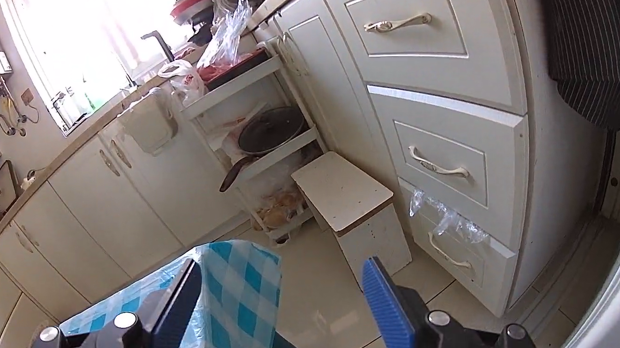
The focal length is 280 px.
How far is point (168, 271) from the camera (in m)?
0.488
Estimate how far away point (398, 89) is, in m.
0.411
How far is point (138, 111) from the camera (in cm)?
86.9
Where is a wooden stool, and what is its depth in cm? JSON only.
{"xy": [350, 202], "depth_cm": 68.7}
